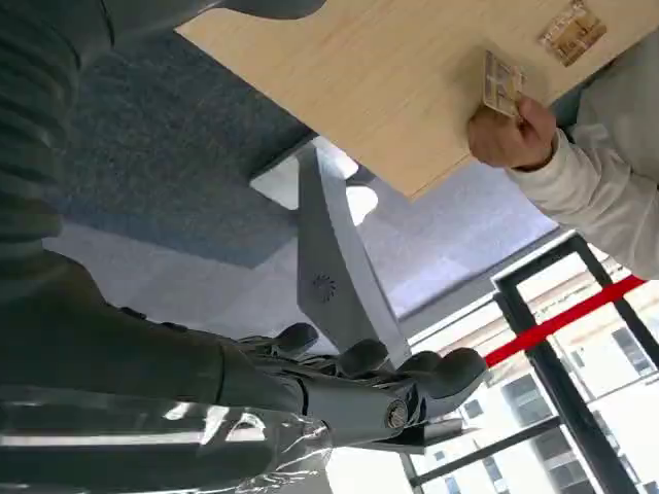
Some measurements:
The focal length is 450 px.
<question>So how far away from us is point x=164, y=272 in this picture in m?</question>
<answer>It's 2.07 meters away.</answer>
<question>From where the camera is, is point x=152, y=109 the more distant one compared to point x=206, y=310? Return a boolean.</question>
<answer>false</answer>
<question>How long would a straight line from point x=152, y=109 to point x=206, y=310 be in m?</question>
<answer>Straight line: 1.46 meters.</answer>
